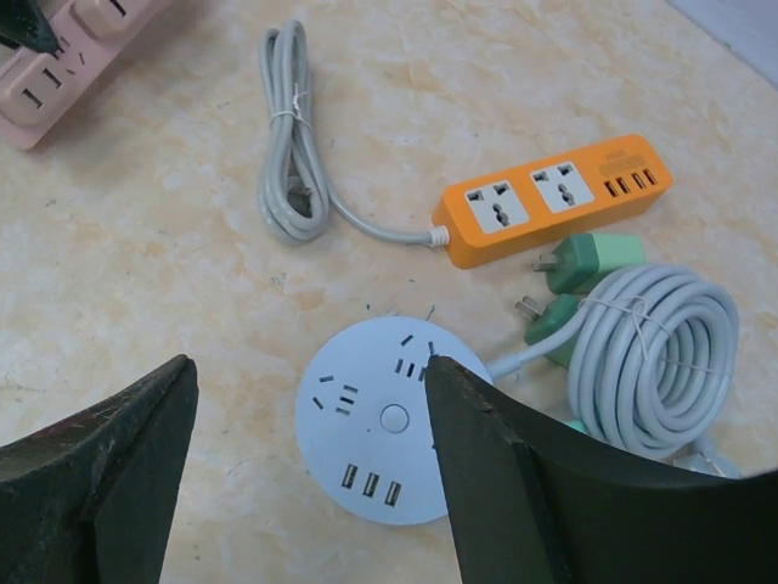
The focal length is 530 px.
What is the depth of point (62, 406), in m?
0.314
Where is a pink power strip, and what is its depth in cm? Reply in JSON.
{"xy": [22, 100], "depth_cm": 33.9}
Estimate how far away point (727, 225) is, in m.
0.379
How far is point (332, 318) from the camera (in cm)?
34.1
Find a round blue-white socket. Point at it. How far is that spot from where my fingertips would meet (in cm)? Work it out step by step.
Where the fingertips would meet: at (314, 368), depth ≈ 14.9 cm
Round blue-white socket: at (361, 406), depth ≈ 27.9 cm
Ahead = object depth − fingertip depth = 27.9 − 14.9 = 13.0 cm
Right of the fingertips ≈ 2.1 cm
Down from the fingertips ≈ 3.9 cm
Total distance = √(ahead² + right² + down²) = √(13.0² + 2.1² + 3.9²) = 13.7 cm
